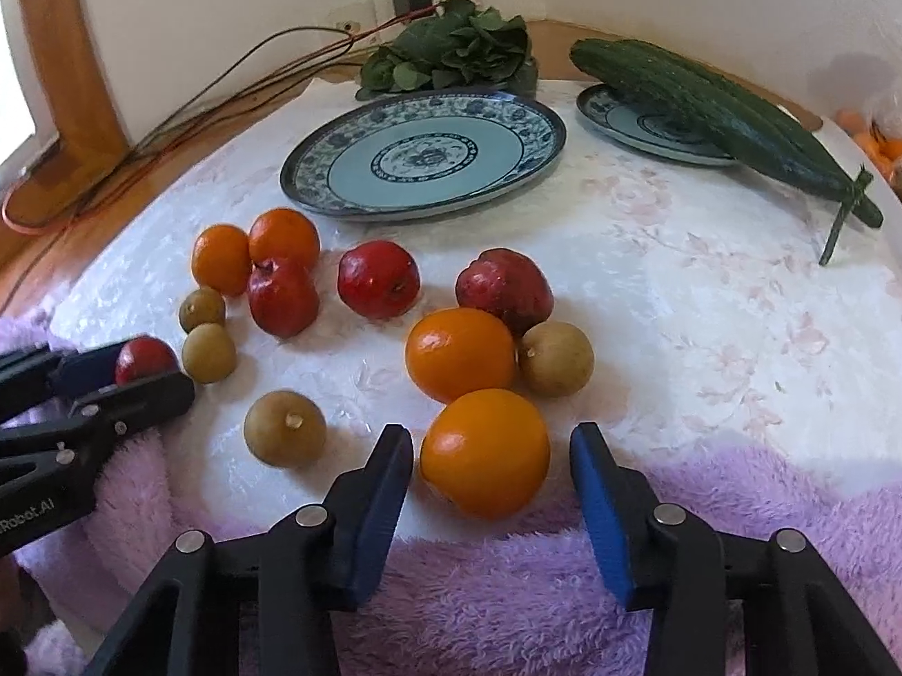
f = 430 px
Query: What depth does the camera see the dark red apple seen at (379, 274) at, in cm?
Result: About 15.0 cm from the camera.
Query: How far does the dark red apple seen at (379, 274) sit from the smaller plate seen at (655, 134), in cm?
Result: My estimate is 22.5 cm.
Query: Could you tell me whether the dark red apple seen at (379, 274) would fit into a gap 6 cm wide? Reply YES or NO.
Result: YES
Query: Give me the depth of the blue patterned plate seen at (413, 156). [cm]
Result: I'd estimate 25.2 cm.
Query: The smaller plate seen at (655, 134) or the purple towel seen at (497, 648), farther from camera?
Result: The more distant is the smaller plate.
